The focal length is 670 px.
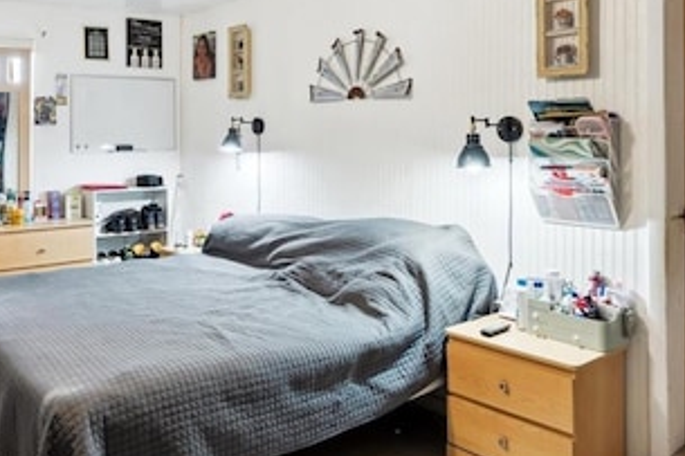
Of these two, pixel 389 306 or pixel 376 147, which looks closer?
pixel 389 306

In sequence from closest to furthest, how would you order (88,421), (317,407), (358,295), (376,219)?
(88,421), (317,407), (358,295), (376,219)

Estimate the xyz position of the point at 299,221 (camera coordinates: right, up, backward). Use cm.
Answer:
(-25, 5, -375)

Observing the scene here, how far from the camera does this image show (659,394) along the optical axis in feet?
9.29

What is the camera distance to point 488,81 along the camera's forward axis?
10.4 feet

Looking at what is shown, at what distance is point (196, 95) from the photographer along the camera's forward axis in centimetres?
507

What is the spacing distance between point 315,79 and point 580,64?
169cm

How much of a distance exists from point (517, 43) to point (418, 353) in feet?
4.67

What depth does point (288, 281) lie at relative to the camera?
10.8 feet

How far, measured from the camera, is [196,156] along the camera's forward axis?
16.8 feet

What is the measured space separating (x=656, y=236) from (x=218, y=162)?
3.04 metres

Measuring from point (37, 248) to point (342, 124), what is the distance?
84.5 inches

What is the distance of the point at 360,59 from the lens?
375cm

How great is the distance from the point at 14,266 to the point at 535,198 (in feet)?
10.3

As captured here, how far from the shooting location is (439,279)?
3043mm

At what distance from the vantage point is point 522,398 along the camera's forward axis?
2.74 meters

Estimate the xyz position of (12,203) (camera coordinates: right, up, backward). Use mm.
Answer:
(-2268, 164, -4360)

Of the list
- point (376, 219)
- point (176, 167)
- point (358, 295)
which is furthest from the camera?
point (176, 167)

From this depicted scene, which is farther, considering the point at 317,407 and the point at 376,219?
the point at 376,219

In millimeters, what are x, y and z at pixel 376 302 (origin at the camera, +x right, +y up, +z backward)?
(122, -293, -2891)

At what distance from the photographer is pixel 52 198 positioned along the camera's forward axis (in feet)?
14.7

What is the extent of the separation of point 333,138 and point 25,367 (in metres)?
2.29

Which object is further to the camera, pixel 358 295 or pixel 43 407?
pixel 358 295
